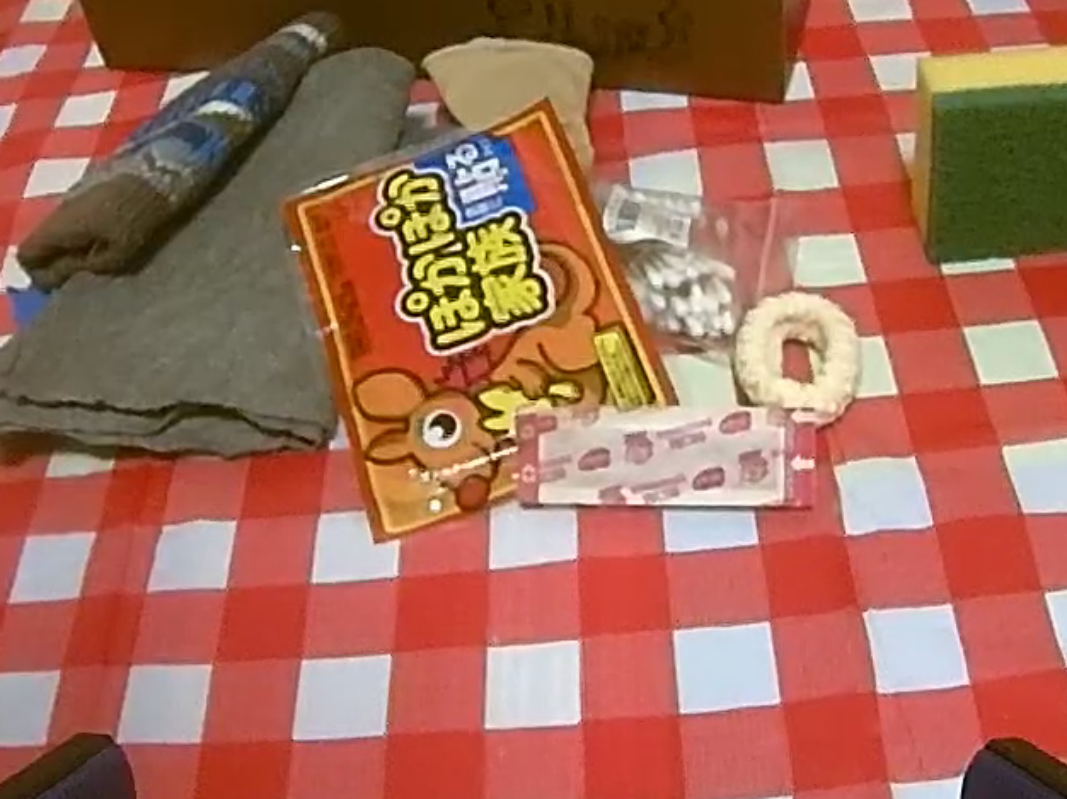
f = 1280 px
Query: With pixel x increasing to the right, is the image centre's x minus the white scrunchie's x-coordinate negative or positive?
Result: negative
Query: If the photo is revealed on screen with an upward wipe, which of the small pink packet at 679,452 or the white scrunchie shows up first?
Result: the small pink packet
